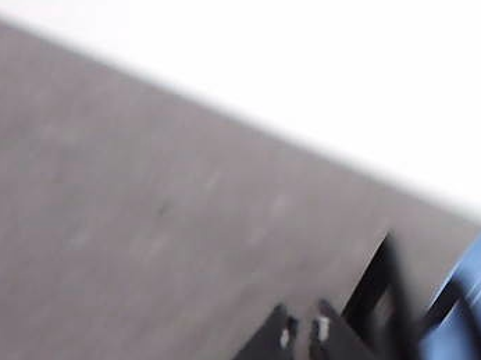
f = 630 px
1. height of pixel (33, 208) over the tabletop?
Roughly 0.0 cm.
